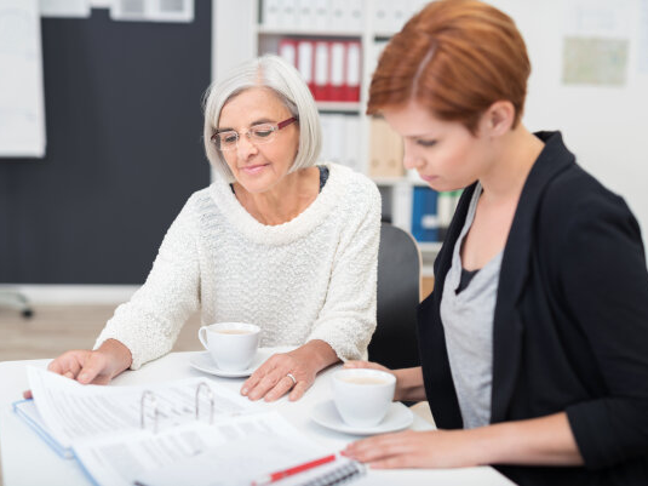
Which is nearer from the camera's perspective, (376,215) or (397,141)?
(376,215)

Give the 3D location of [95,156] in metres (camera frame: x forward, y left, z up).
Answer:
(4.53, 1.46, 0.55)

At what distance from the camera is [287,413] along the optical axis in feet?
3.28

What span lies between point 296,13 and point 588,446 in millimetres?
3522

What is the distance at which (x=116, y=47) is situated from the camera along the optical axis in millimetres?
4450

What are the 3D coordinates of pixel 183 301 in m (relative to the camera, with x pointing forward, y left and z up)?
(1.50, 0.30, -0.12)

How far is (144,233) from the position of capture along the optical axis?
183 inches

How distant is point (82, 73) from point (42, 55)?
26 cm

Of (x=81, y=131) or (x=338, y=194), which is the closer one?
(x=338, y=194)

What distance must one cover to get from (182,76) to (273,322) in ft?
10.6

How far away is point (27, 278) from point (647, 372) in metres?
4.38

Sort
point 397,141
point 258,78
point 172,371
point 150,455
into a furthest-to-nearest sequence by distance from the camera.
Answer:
1. point 397,141
2. point 258,78
3. point 172,371
4. point 150,455

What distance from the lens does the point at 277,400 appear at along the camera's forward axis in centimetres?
106

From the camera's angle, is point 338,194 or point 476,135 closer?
point 476,135

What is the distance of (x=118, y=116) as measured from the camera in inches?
178

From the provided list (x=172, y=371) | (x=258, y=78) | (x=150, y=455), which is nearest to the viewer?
(x=150, y=455)

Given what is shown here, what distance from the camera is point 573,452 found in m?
0.85

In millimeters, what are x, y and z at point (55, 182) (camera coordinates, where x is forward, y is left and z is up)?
(4502, 1705, 384)

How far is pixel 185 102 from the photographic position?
456 centimetres

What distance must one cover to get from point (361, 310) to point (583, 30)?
12.6 ft

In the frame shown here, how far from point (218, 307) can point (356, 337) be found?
14.8 inches

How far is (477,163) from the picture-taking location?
3.10ft

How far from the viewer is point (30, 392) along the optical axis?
1008 millimetres
